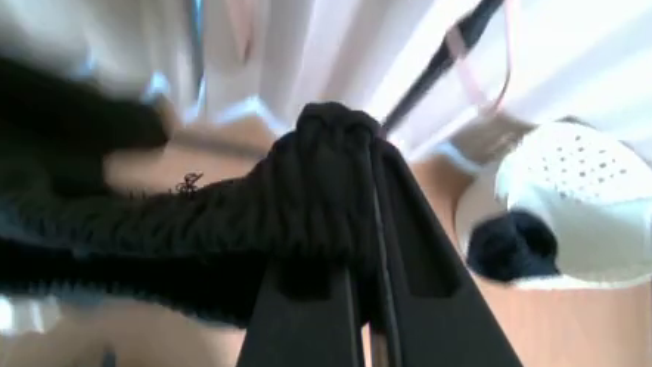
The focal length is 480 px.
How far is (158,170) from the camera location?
4.114 feet

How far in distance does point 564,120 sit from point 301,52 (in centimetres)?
64.7

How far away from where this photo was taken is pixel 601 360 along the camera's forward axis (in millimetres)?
1359

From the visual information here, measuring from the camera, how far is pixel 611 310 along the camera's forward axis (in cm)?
140.9

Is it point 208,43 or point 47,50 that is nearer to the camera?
point 208,43

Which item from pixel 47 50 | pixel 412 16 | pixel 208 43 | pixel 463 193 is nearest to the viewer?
pixel 412 16

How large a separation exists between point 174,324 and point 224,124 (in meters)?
0.54

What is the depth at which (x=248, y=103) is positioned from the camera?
131.1 centimetres

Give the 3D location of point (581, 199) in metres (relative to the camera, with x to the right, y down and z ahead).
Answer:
(0.704, 0.044, 1.342)

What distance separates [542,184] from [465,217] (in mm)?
291

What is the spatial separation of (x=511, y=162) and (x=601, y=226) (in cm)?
42.7

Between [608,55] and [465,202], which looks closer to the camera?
[608,55]

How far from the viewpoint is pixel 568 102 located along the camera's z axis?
101.3cm

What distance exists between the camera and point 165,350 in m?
1.14

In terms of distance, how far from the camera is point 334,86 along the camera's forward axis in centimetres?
119.4

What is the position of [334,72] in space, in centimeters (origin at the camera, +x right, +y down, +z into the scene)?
(1.8, -26.7, 115.2)

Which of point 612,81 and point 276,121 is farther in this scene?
point 276,121

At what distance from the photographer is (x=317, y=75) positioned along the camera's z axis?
1119 millimetres

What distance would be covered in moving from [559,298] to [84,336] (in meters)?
1.26

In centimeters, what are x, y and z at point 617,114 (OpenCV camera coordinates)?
(64.0, -15.3, 106.6)

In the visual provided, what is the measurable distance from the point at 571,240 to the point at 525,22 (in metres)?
0.76

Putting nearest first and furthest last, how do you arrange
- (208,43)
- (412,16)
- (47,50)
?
(412,16) < (208,43) < (47,50)

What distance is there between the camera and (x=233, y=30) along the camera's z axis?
946 millimetres
